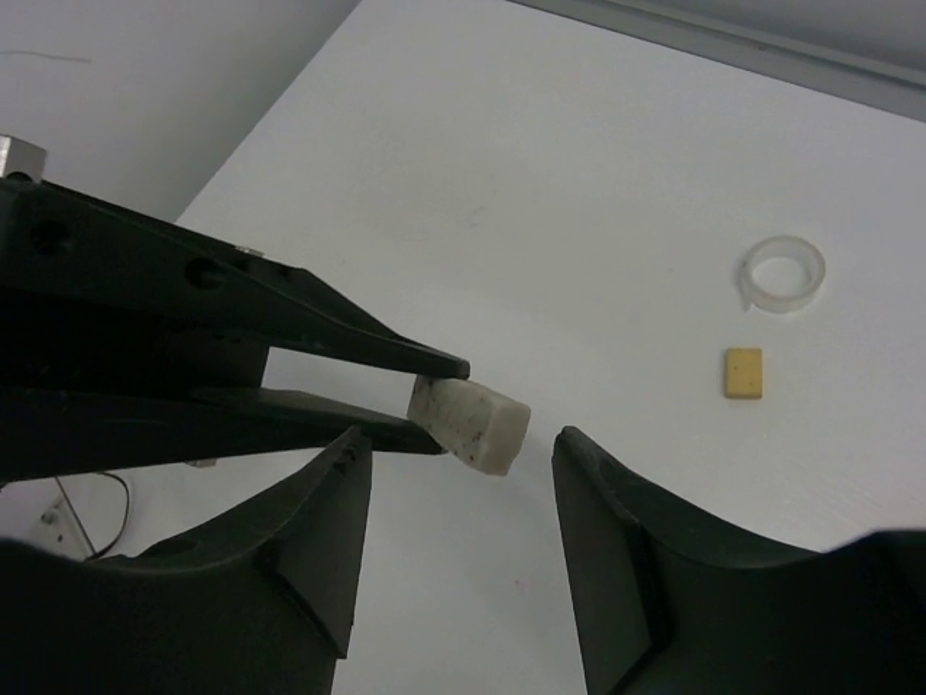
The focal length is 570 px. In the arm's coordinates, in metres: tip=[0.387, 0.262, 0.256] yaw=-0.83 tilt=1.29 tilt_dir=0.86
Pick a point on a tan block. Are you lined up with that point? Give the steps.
Tan block: at (745, 371)
Spot straight below the gripper: (470, 446)
Gap right in the image ≈ 0.100 m
Gap up in the image ≈ 0.100 m
Image right, in the arm's axes = (cos(yaw), sin(yaw)) = (cos(-0.83), sin(-0.83)) = (0.675, -0.738)
Image up, in the arm's axes = (-sin(yaw), cos(yaw)) = (0.738, 0.675)
Move = gap right · image right + gap up · image up = 0.100 · (0.675, -0.738) + 0.100 · (0.738, 0.675) = (0.141, -0.006) m
Goal = tip + move = (0.387, 0.262) + (0.141, -0.006) = (0.528, 0.256) m
Length of the move = √(0.141² + (-0.006)²) = 0.141 m
Lined up (within 0.02 m)? 0.141 ≥ 0.02, so no
